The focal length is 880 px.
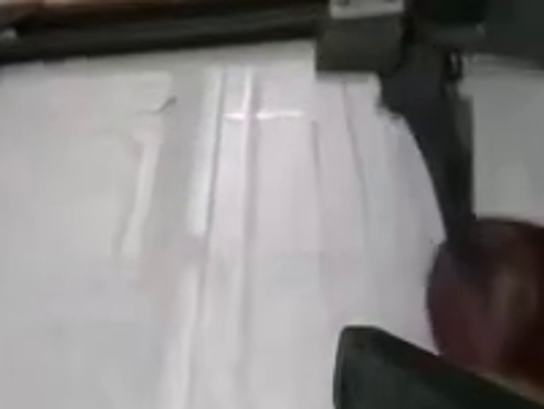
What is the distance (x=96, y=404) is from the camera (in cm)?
43.3

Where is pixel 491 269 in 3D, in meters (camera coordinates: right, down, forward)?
(0.087, 0.027, 0.395)

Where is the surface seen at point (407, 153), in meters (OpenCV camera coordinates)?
(0.077, -0.031, 0.568)

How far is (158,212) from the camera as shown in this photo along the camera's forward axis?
544 mm

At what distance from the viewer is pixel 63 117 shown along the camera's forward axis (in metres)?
0.635

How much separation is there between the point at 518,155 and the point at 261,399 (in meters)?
0.226

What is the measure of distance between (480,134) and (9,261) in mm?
296

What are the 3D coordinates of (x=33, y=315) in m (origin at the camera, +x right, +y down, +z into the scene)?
(-0.134, 0.063, 0.482)

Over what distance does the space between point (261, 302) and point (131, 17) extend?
13.24 inches

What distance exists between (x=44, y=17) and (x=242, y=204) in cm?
30.7

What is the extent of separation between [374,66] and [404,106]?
0.019 m

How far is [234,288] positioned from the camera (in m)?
0.490

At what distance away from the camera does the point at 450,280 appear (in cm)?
40.4

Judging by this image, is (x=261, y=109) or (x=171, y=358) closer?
(x=171, y=358)

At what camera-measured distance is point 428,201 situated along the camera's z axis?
0.531m

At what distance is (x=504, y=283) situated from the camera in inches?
15.48

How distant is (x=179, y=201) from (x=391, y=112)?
22.0 centimetres

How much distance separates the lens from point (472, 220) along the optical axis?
0.381m

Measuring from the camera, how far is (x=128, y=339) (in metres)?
0.464
